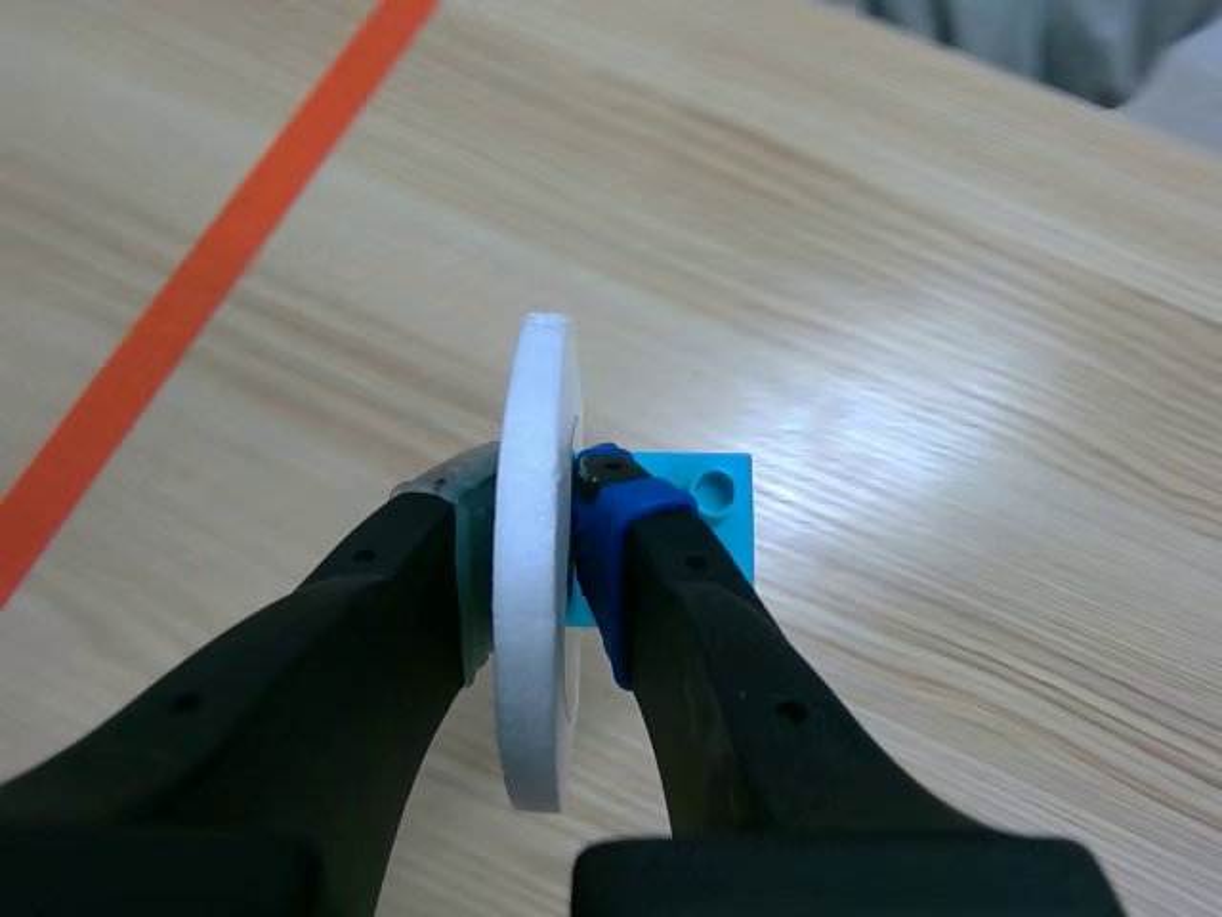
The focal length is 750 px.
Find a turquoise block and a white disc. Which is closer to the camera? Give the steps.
Turquoise block: pixel (715, 478), depth ≈ 14.8 cm
White disc: pixel (537, 663), depth ≈ 9.3 cm
Depths: 9.3 < 14.8
Closer: white disc
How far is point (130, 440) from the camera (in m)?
0.234
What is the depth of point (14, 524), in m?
0.224
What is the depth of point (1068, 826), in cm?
21.3
